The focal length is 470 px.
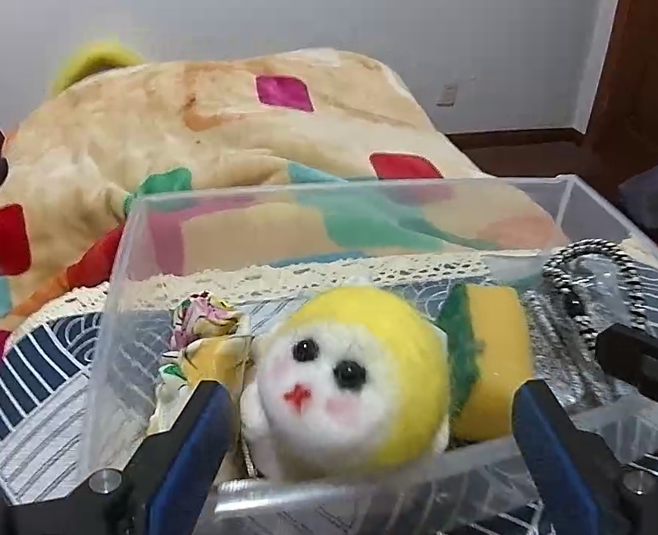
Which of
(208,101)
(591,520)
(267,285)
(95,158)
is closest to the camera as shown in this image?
(591,520)

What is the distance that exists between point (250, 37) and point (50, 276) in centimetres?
114.1

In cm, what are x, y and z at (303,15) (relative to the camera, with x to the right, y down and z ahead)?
(-9.8, -81.6, 136.2)

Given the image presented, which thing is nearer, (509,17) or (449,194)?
(449,194)

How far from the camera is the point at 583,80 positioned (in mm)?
1972

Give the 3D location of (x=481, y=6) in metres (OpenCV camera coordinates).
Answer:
(0.573, -1.022, 1.543)

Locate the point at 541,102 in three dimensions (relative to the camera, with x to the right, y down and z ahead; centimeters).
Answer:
(100.3, -79.9, 196.8)

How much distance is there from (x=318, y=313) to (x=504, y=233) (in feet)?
0.687

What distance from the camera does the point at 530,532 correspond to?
0.520 feet

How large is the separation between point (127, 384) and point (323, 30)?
4.983ft

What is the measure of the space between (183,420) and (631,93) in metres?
2.321

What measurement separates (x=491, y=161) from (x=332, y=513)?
1.972 m

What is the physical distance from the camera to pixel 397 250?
30.1cm

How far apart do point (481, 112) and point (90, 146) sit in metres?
1.731

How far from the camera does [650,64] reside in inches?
61.82

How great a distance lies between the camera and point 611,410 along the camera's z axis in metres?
0.123

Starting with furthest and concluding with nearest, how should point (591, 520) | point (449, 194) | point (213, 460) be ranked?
point (449, 194)
point (213, 460)
point (591, 520)

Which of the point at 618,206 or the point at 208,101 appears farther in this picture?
the point at 618,206

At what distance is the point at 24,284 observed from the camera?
1.526 feet

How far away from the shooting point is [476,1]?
1.527m

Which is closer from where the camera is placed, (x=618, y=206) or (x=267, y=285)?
(x=267, y=285)

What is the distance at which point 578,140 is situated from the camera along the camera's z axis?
2.144 metres

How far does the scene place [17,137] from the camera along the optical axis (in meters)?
0.584
